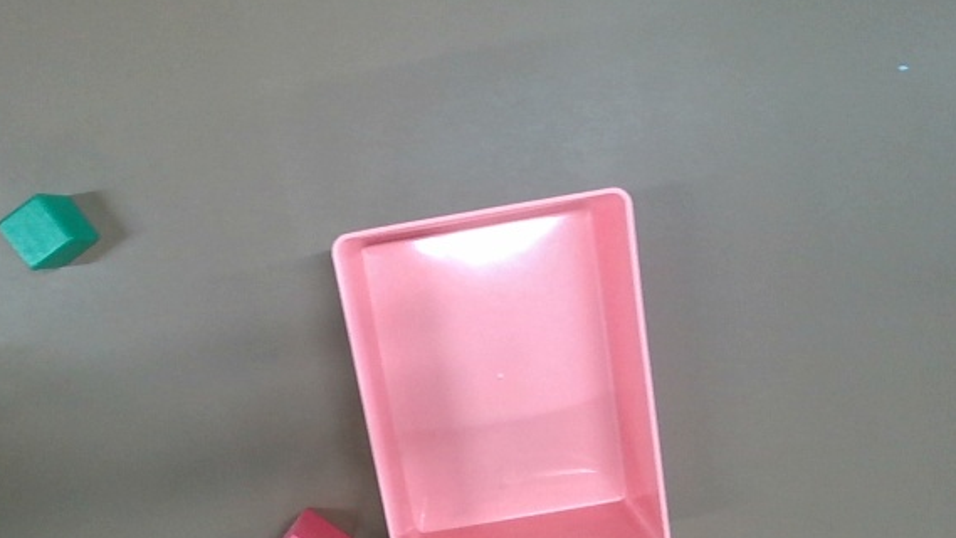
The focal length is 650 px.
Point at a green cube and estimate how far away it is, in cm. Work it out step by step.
Pixel: (47, 231)
Endpoints: (19, 253), (78, 209)
Size in pixels = sqrt((78 - 19)^2 + (253 - 209)^2) = 74 px
True size: about 6.3 cm
Distance = focal length * true size / size in pixels = 650 * 6.3 / 74 = 55.3 cm
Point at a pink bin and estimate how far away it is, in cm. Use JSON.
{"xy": [496, 320], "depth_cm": 62.4}
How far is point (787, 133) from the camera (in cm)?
59.3
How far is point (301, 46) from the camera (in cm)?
58.1
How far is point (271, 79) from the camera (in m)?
0.586
